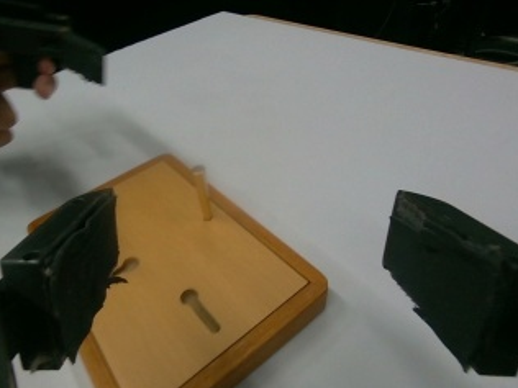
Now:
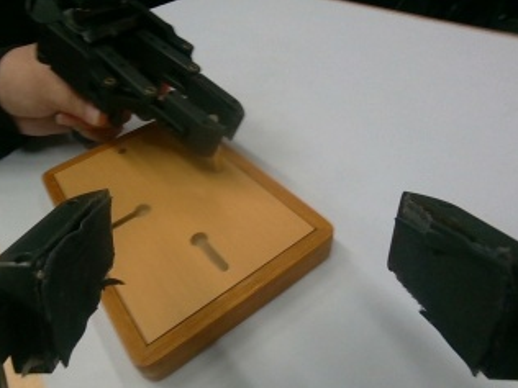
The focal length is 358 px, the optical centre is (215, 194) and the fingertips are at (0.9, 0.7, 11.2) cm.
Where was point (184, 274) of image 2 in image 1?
[174, 337]
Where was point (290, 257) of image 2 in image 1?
[285, 315]
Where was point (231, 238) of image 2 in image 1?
[223, 295]
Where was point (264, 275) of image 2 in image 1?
[258, 337]
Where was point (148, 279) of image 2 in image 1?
[136, 343]
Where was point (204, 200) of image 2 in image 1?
[193, 253]
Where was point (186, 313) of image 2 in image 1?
[177, 383]
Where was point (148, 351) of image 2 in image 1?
out of view
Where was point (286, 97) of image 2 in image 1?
[271, 135]
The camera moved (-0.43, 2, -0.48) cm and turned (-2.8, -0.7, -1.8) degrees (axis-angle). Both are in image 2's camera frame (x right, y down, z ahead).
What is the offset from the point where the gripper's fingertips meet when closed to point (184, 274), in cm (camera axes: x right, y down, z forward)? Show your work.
Same point in image 1: (174, 337)
Lens distortion: small
Corrected for the turn = (174, 337) rotated by (2.8, 0.7, 1.8) degrees = (175, 316)
Parallax in y = 316 - 274 = 42 px
Pixels from centre = 316 - 194 = 122 px
Depth = (focal length * move down - pixels from centre * move ahead) / parallax = (358 * 2 - 122 * (-0.48)) / 42 = (716 - (-58.56)) / 42 = 774.56 / 42 = 18.4 cm
Right of the camera = (x - centre x) * depth / focal length = (184 - 215) * 18.4 / 358 = -1.6 cm
Down from the camera = (y - centre y) * depth / focal length = (274 - 194) * 18.4 / 358 = 4.1 cm
From the fingertips = (right, down, depth) - fingertips = (-1.6, 4.1, 18.4) - (0.9, 0.7, 11.2) = (-2.5, 3.4, 7.2) cm
Is that point where the fingertips would close? no
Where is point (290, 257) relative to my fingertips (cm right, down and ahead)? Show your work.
Same point in image 1: (285, 315)
Lens distortion: small
Corrected for the turn = (285, 315) rotated by (2.8, 0.7, 1.8) degrees = (285, 298)
Parallax in y = 298 - 257 = 41 px
Pixels from centre = 298 - 194 = 104 px
Depth = (focal length * move down - pixels from centre * move ahead) / parallax = (358 * 2 - 104 * (-0.48)) / 41 = (716 - (-49.92)) / 41 = 765.92 / 41 = 18.7 cm
Right of the camera = (x - centre x) * depth / focal length = (290 - 215) * 18.7 / 358 = 3.9 cm
Down from the camera = (y - centre y) * depth / focal length = (257 - 194) * 18.7 / 358 = 3.3 cm
From the fingertips = (right, down, depth) - fingertips = (3.9, 3.3, 18.7) - (0.9, 0.7, 11.2) = (3.0, 2.6, 7.5) cm
Is that point where the fingertips would close? no
